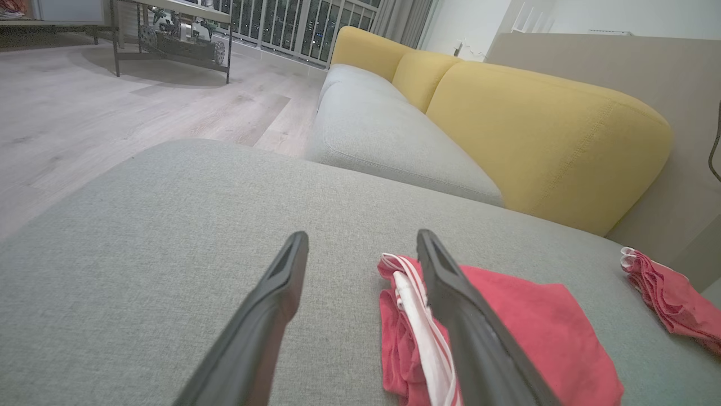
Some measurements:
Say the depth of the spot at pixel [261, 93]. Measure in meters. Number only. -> 1.970
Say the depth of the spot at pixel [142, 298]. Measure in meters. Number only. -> 0.197
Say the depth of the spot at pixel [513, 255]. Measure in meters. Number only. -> 0.380
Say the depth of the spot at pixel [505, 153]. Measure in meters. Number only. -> 0.864
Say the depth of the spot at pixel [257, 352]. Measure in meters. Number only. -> 0.061
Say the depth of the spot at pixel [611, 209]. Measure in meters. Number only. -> 0.710
